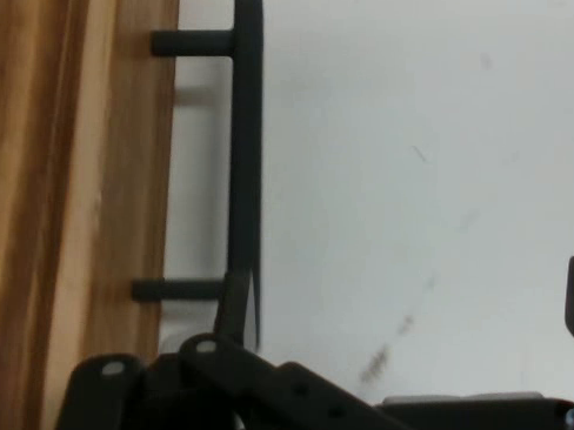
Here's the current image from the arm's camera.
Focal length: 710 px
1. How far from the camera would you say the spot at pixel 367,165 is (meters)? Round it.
Roughly 0.39 m from the viewpoint.
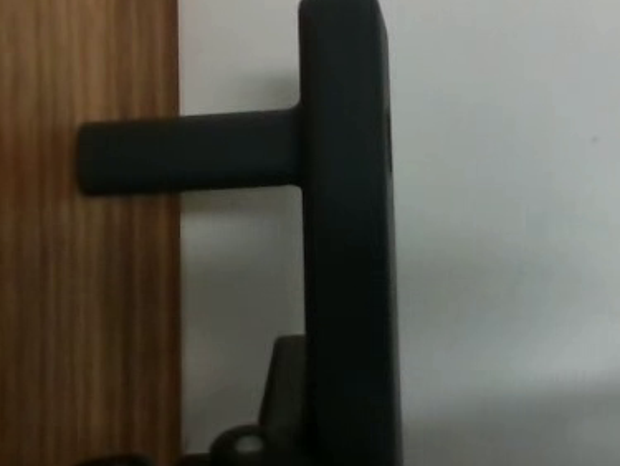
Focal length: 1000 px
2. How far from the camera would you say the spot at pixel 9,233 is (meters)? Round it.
Roughly 0.16 m from the viewpoint.
